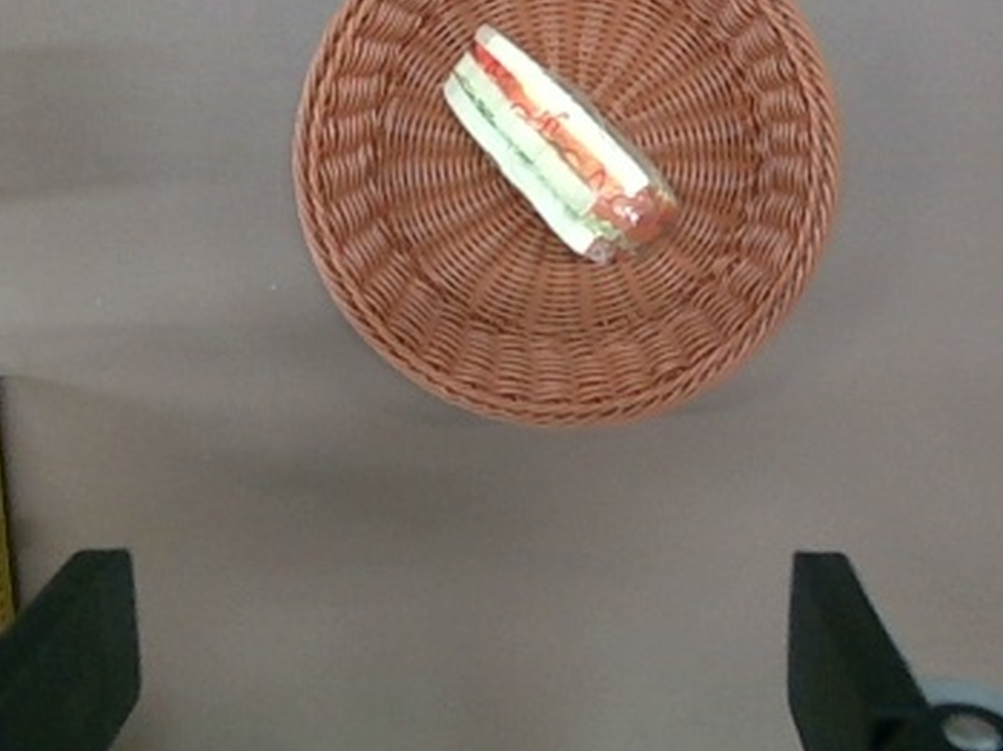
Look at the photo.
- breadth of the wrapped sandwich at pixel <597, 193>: 53 mm.
